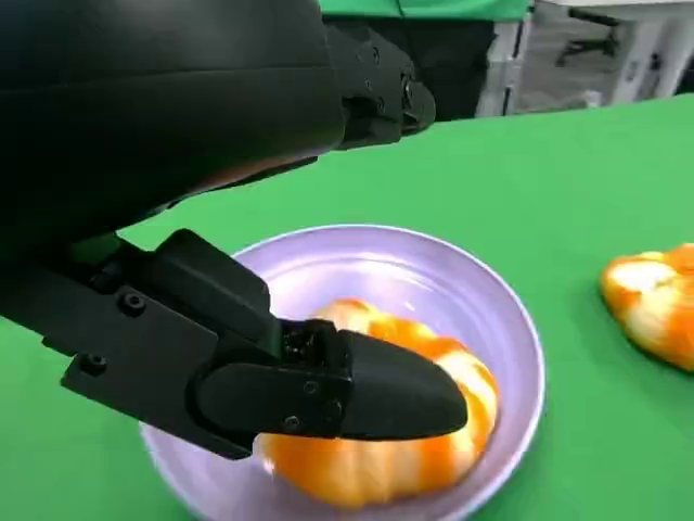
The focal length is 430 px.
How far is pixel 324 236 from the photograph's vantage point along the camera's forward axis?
297 mm

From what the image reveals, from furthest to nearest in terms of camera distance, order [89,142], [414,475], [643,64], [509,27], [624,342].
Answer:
[643,64] > [509,27] > [624,342] > [414,475] > [89,142]

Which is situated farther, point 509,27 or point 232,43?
point 509,27

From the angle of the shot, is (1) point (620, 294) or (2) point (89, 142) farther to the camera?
(1) point (620, 294)

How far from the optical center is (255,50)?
0.07 m

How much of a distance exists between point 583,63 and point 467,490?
3.21 metres

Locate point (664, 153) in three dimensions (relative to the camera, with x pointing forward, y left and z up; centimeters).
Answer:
(42.4, -31.3, 10.9)

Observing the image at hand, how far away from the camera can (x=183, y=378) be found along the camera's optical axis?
90 mm

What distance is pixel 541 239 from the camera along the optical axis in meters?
0.32

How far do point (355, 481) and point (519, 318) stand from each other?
12.2 cm

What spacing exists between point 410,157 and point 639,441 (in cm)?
31.2

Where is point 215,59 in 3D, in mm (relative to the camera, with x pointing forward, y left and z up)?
(65, 21, 31)

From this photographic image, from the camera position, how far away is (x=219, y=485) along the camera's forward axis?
6.91 inches

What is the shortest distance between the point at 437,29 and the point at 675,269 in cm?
69.4

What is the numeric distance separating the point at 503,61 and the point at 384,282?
75.4 centimetres

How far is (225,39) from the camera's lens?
0.216ft

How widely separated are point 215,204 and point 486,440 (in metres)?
0.29

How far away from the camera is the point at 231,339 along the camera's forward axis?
0.308ft

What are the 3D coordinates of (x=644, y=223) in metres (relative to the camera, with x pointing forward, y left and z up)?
(0.334, -0.231, 0.031)

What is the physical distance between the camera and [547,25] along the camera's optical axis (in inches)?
109.91

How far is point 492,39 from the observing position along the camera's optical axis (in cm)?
80.9

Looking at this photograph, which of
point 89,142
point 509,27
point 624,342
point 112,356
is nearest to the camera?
point 89,142

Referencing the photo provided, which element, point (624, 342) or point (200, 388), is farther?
point (624, 342)
